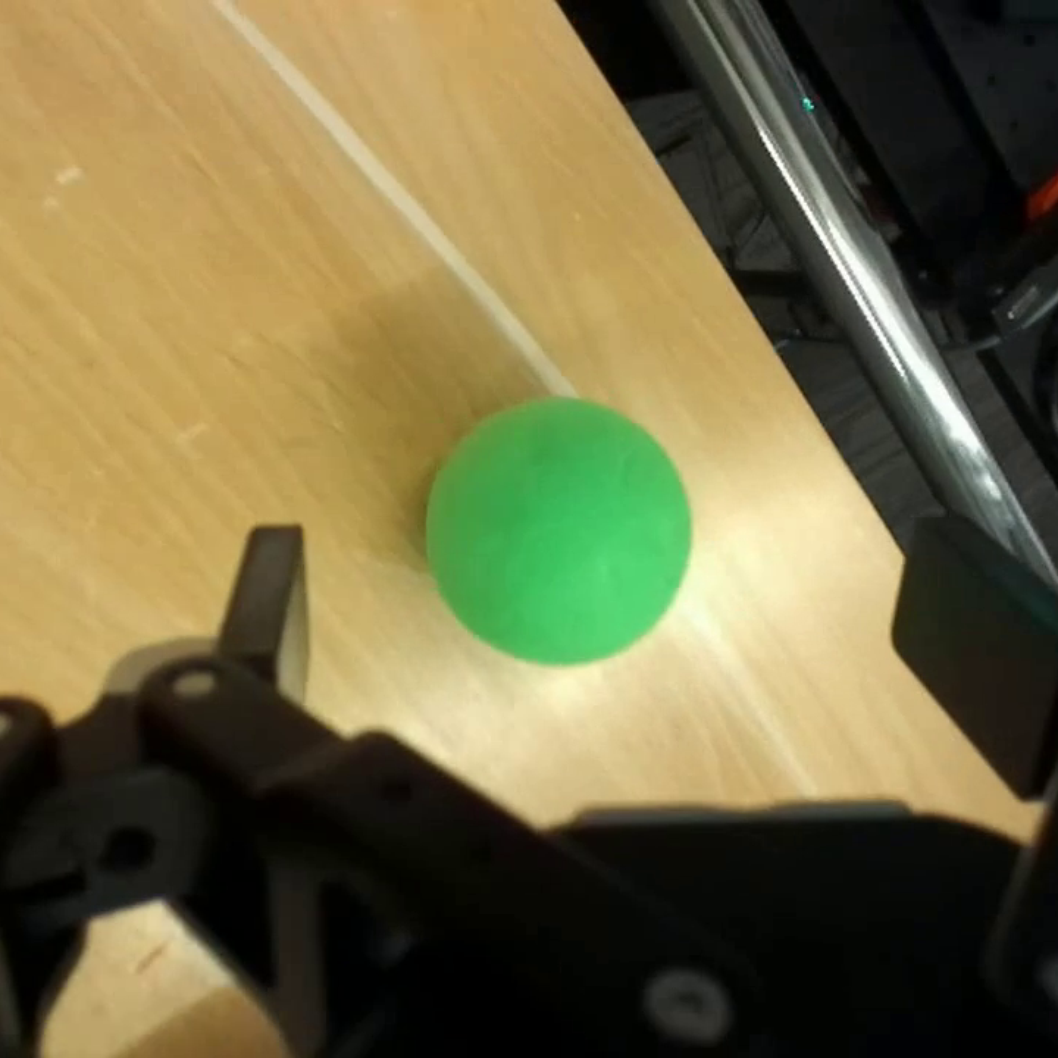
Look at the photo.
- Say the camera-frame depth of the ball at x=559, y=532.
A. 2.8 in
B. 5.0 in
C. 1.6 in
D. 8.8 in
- D. 8.8 in
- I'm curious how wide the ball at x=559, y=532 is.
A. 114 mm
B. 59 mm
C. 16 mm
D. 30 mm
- B. 59 mm
